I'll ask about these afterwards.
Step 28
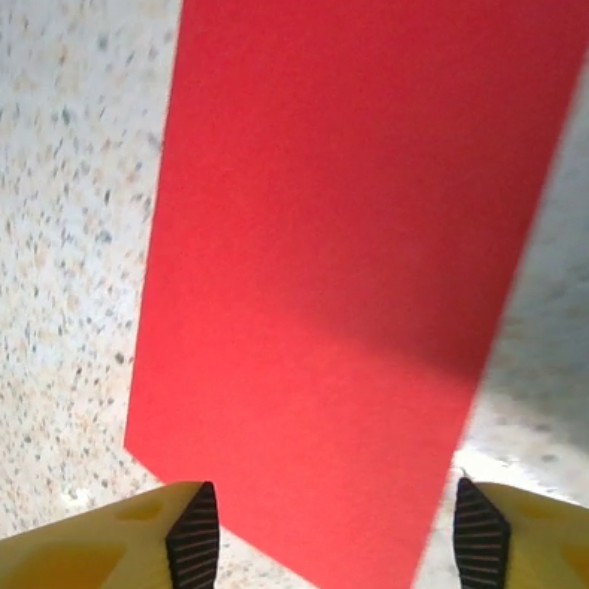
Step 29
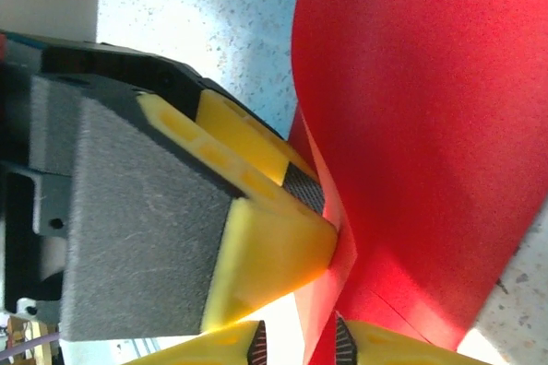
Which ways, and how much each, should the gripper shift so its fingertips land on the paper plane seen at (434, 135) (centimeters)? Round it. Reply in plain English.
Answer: To touch the paper plane seen at (434, 135), the robot must shift its gripper 4 centimeters to the right, 4 centimeters up and 3 centimeters forward.
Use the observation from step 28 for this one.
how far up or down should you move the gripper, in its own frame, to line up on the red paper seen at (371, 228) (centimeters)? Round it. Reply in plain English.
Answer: Relative to where the jaws point in the wrist view, the red paper seen at (371, 228) is 3 centimeters up.
